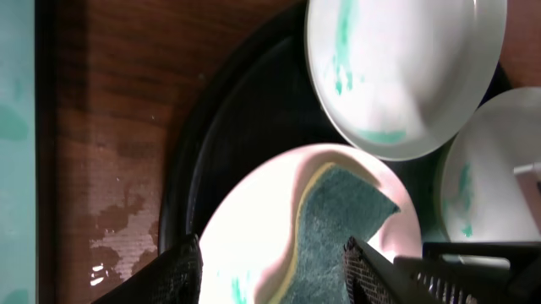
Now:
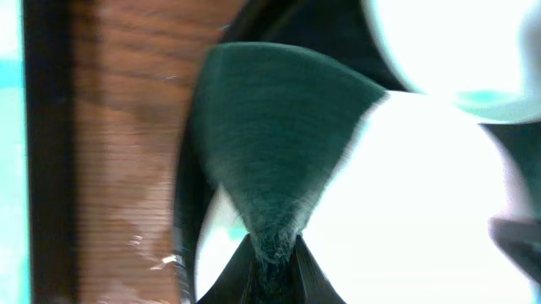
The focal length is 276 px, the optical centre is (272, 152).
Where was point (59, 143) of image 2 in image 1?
[41, 178]
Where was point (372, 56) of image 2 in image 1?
[315, 106]
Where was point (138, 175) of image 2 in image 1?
[118, 205]
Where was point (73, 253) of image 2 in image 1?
[51, 281]
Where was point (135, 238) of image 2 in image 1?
[114, 262]
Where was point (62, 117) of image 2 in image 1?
[45, 154]
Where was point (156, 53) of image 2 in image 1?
[138, 97]
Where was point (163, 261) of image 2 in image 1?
hidden
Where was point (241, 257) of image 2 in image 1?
on the gripper
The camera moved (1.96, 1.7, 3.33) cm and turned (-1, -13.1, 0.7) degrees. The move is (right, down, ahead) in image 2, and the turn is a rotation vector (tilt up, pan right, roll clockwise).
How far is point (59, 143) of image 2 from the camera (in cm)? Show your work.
In image 1: (41, 178)
Lens distortion: small
Corrected for the turn = (41, 178) rotated by (1, 13.1, -0.7) degrees = (133, 172)
Disparity in x = 133 - 59 = 74 px
Pixels from centre = 133 - 272 = -139 px
Depth = (focal length · move right - pixels from centre · move ahead) / disparity = (276 · 1.96 - (-139) · 3.33) / 74 = (540.96 - (-462.87)) / 74 = 1003.83 / 74 = 13.6 cm
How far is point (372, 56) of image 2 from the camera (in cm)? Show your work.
In image 1: (315, 106)
Lens distortion: small
Corrected for the turn = (315, 106) rotated by (1, 13.1, -0.7) degrees = (383, 97)
Disparity in y = 97 - 56 = 41 px
Pixels from centre = 97 - 152 = -55 px
Depth = (focal length · move down - pixels from centre · move ahead) / disparity = (276 · 1.7 - (-55) · 3.33) / 41 = (469.2 - (-183.15)) / 41 = 652.35 / 41 = 15.9 cm
